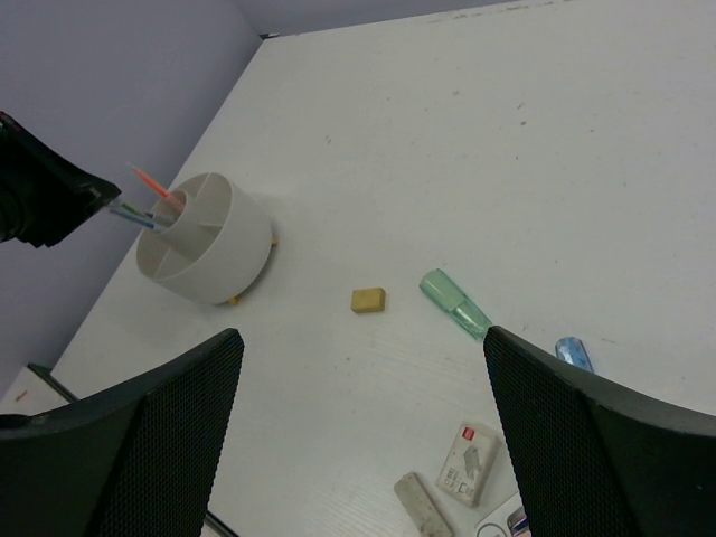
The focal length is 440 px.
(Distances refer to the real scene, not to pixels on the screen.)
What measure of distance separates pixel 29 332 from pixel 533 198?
0.75 meters

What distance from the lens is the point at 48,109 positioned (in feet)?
2.09

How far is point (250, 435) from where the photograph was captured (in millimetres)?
447

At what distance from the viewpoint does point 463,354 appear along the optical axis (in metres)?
0.39

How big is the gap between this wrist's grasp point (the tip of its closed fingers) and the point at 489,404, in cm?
24.6

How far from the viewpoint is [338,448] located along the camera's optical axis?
0.40 meters

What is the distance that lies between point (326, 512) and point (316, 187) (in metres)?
0.38

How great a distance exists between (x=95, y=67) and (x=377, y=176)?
50.0cm

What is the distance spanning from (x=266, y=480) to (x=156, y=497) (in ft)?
1.19

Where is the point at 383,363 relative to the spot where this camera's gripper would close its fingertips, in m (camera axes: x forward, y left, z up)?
(0.268, -0.017, -0.065)

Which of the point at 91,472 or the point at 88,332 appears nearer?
the point at 91,472

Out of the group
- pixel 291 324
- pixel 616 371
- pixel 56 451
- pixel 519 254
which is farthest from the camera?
pixel 291 324

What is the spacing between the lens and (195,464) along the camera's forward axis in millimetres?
108

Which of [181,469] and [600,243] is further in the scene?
[600,243]

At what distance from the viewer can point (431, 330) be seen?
0.41 metres

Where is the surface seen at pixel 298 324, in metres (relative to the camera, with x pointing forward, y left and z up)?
(0.485, 0.076, -0.054)

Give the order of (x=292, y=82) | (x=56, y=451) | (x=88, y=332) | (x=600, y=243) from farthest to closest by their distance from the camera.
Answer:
1. (x=292, y=82)
2. (x=88, y=332)
3. (x=600, y=243)
4. (x=56, y=451)

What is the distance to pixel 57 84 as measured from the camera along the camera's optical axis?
2.105ft

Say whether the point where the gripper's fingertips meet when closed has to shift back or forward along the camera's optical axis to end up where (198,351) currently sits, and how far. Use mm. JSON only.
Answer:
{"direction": "back", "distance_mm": 31}

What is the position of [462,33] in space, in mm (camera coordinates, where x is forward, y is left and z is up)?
(589, -129, 327)

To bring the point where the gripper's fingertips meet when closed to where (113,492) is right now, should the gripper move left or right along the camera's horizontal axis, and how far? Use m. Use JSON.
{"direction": "left", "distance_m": 0.042}

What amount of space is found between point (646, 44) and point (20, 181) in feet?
1.93

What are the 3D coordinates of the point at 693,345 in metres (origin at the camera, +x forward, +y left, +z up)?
(0.312, -0.234, -0.050)

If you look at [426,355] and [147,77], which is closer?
[426,355]

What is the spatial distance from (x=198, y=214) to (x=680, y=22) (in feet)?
1.77

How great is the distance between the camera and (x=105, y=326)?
65.4 cm

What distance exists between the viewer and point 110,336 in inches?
25.08
